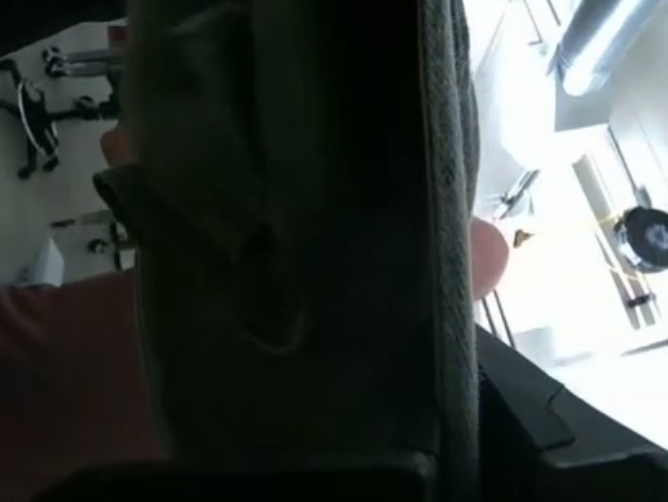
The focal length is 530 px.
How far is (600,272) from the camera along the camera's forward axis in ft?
9.06

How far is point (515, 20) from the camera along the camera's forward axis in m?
3.43

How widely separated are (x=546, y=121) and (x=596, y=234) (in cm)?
66.2

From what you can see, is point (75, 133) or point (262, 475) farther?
point (75, 133)

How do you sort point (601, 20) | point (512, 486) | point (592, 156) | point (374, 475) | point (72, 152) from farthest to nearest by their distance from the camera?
point (72, 152), point (592, 156), point (601, 20), point (512, 486), point (374, 475)

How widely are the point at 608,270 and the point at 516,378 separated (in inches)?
119.79

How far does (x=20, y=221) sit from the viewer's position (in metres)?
3.07

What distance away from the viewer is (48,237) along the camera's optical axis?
3362 millimetres

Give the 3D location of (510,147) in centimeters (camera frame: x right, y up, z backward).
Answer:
(102.1, 59.4, -296.1)

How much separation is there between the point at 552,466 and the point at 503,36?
3992mm

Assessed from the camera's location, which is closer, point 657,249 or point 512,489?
point 512,489

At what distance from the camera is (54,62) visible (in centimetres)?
375.0

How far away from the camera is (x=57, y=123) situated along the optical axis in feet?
12.31

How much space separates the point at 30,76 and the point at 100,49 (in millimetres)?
649

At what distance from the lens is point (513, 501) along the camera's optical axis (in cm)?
6.5

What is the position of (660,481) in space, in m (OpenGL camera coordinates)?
(0.022, -0.016, -0.033)

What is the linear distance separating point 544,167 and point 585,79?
2.045 ft

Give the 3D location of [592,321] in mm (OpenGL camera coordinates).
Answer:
(1460, -399, -2850)

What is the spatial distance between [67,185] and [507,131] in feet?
9.57

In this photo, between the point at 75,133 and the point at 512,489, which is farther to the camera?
the point at 75,133

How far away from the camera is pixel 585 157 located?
3.00 meters

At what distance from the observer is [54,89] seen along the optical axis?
12.247 ft

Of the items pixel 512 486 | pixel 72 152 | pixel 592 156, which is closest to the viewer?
pixel 512 486
